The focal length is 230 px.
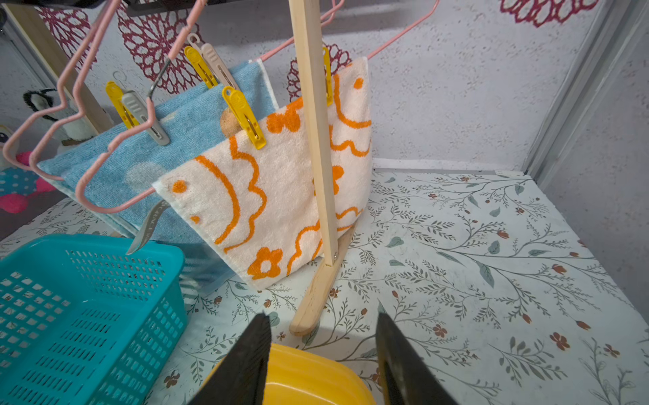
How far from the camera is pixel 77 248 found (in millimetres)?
318

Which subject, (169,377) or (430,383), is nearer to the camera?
(430,383)

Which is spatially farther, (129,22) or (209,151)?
(129,22)

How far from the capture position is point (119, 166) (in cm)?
25.3

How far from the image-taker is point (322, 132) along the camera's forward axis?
0.736ft

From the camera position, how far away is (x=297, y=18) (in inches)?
6.52

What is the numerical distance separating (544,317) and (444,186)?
0.26 m

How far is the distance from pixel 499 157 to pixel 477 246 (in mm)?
270

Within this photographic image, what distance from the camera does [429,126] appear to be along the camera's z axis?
0.51 m

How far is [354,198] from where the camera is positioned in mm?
336

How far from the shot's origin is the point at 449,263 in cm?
34.3

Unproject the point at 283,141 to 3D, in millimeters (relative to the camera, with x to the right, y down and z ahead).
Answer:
(-41, -56, 241)

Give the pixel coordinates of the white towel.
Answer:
[281,168]

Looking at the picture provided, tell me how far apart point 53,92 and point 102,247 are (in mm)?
436

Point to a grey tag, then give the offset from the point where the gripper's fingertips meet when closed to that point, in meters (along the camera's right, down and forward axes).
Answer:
(149, 223), offset (-0.152, -0.030, 0.104)

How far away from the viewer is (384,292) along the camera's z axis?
1.049 ft

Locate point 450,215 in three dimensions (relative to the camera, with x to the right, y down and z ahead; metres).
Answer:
(0.234, 0.029, 0.413)

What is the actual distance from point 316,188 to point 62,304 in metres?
0.43
